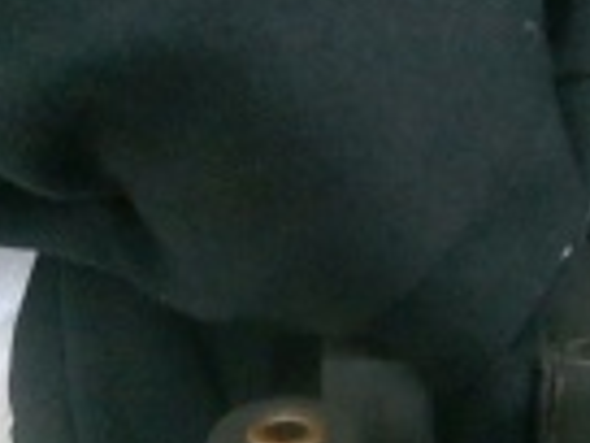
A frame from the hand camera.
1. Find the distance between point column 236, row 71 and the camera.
~7.9 cm
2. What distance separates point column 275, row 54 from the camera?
~7.4 cm
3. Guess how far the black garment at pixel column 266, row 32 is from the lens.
~7.6 cm
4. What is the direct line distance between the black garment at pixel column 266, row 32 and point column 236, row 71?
~0.5 cm
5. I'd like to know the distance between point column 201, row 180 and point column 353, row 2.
~1.8 cm
